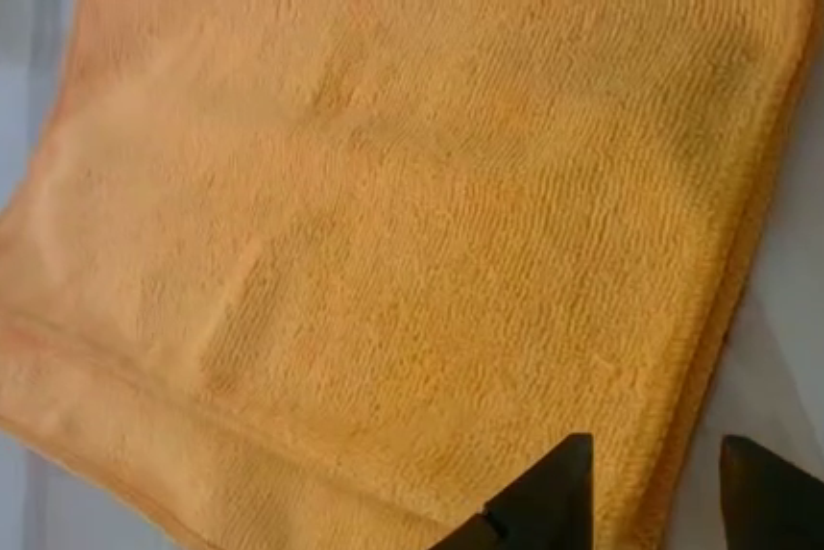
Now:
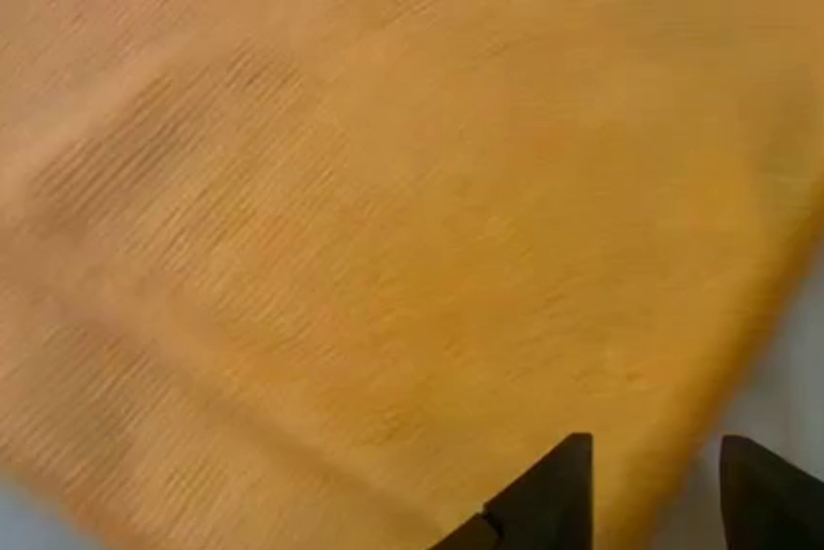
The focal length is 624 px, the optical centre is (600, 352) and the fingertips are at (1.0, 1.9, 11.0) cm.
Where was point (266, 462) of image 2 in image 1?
[369, 518]
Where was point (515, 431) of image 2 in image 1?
[528, 448]
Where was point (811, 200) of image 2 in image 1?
[740, 165]
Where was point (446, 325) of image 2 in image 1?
[465, 376]
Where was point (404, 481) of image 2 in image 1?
[447, 511]
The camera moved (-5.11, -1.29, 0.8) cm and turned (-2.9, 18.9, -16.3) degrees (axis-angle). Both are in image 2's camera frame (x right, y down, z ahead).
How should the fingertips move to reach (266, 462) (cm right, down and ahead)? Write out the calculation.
Match in image 1: (369, 518)
Lens distortion: small
Without the rotation = (369, 518) rotated by (2.9, -18.9, 16.3) degrees = (53, 398)
Disparity in x = 53 - 266 = -213 px
Pixels from centre = 53 - 600 = -547 px
Depth = (focal length * move right - pixels from centre * move ahead) / disparity = (624 * (-5.11) - (-547) * 0.8) / (-213) = (-3188.64 - (-437.6)) / (-213) = -2751.04 / (-213) = 12.9 cm
Right of the camera = (x - centre x) * depth / focal length = (266 - 600) * 12.9 / 624 = -6.9 cm
Down from the camera = (y - centre y) * depth / focal length = (462 - 352) * 12.9 / 624 = 2.3 cm
From the fingertips = (right, down, depth) - fingertips = (-6.9, 2.3, 12.9) - (1.0, 1.9, 11.0) = (-7.9, 0.4, 1.9) cm
Between the fingers? no
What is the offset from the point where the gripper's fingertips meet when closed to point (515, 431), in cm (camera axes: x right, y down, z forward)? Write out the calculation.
Match in image 1: (528, 448)
Lens distortion: small
Without the rotation = (528, 448) rotated by (2.9, -18.9, 16.3) degrees = (283, 367)
Disparity in x = 283 - 515 = -232 px
Pixels from centre = 283 - 600 = -317 px
Depth = (focal length * move right - pixels from centre * move ahead) / disparity = (624 * (-5.11) - (-317) * 0.8) / (-232) = (-3188.64 - (-253.6)) / (-232) = -2935.04 / (-232) = 12.7 cm
Right of the camera = (x - centre x) * depth / focal length = (515 - 600) * 12.7 / 624 = -1.7 cm
Down from the camera = (y - centre y) * depth / focal length = (431 - 352) * 12.7 / 624 = 1.6 cm
From the fingertips = (right, down, depth) - fingertips = (-1.7, 1.6, 12.7) - (1.0, 1.9, 11.0) = (-2.7, -0.3, 1.7) cm
Between the fingers? no
